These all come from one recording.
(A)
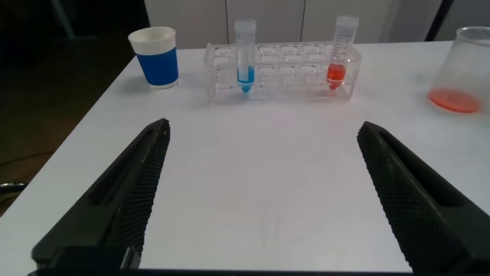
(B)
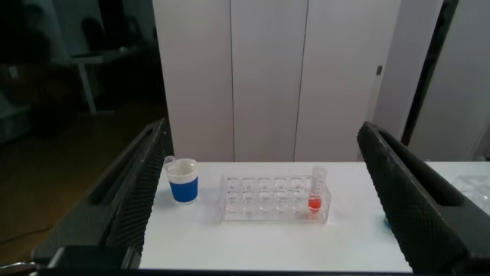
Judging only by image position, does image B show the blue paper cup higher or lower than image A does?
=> Lower.
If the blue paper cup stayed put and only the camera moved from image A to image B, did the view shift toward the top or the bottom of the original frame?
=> The top.
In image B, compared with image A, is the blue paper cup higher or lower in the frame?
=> Lower.
